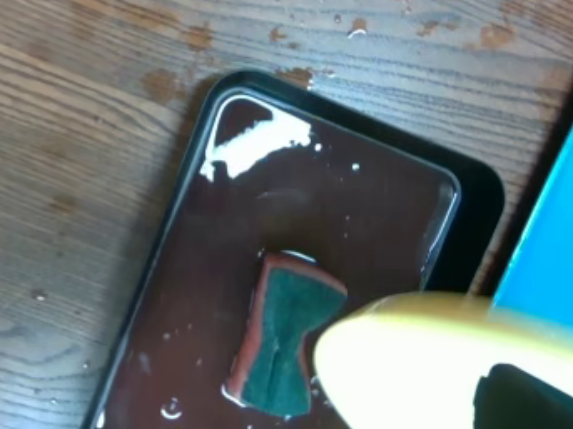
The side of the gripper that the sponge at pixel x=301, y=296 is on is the right.
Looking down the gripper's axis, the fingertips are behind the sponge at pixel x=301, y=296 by 196 millimeters.
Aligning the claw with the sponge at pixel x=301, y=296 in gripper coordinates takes 52 millimeters to the right and 125 millimeters down.
